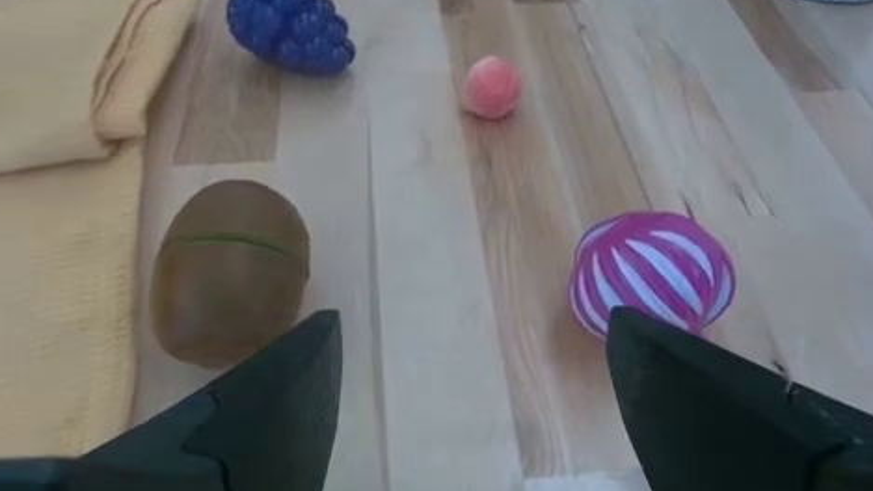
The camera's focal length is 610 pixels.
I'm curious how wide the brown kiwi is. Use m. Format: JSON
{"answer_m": 0.049}
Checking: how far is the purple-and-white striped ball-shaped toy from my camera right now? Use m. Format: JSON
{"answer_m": 0.191}
